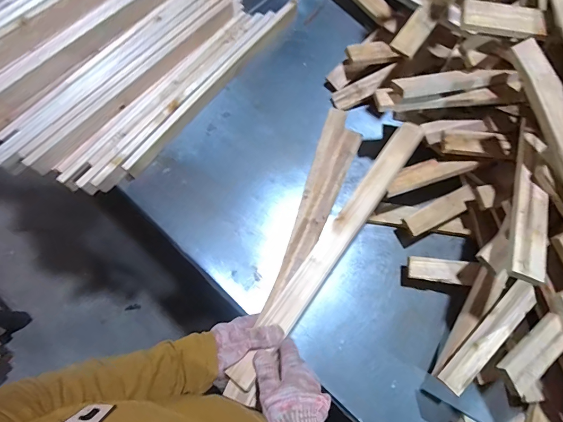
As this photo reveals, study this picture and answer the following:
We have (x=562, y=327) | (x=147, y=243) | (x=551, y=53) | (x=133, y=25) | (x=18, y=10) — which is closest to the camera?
(x=562, y=327)

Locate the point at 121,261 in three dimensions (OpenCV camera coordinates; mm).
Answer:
(-615, 199, 1376)

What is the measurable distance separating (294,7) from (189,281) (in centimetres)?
101.9

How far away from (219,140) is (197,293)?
82.7 centimetres

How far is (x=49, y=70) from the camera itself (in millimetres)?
629

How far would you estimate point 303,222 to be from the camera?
0.585m

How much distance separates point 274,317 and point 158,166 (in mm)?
385

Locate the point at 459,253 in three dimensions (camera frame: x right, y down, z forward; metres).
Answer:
(0.342, 0.083, 0.652)

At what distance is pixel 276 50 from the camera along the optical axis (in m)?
0.758

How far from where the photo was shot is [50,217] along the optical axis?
4.579ft

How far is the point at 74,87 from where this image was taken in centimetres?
63.4

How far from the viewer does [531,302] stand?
516 millimetres

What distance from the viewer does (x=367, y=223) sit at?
0.647 meters

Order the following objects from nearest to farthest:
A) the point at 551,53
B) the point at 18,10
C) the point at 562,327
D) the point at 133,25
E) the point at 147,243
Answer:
the point at 562,327
the point at 551,53
the point at 18,10
the point at 133,25
the point at 147,243

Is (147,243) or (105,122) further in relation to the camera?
(147,243)

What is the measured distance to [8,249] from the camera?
1.355m

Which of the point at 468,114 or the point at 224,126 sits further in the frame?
the point at 224,126

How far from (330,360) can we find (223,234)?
0.291m

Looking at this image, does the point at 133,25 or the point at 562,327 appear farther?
the point at 133,25

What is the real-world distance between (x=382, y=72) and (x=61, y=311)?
131.5 cm

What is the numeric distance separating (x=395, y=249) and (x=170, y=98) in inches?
20.17

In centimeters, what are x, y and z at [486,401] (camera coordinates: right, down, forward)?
(34.5, 31.9, 55.9)

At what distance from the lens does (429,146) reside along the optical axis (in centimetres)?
60.7
